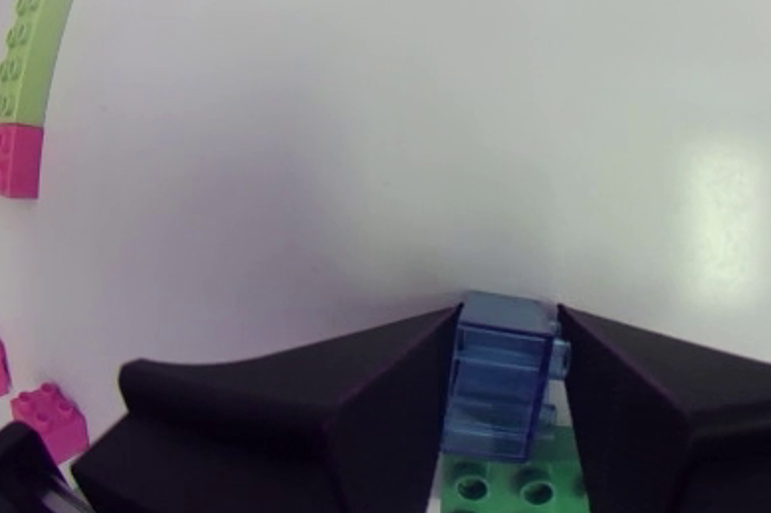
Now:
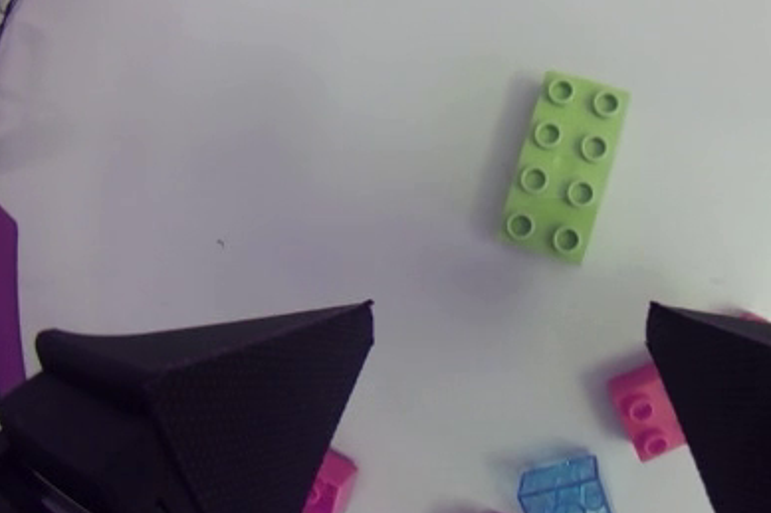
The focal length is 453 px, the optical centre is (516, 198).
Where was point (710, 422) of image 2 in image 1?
on the gripper
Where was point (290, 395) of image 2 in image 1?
on the gripper
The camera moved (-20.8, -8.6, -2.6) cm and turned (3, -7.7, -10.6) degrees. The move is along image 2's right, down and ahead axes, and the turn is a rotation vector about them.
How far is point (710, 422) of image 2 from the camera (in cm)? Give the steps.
In image 1: it moves with the camera, so can't triangulate
Depth by eye ≈ 7.6 cm
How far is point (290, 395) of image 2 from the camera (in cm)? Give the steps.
In image 1: it moves with the camera, so can't triangulate
Depth by eye ≈ 7.0 cm
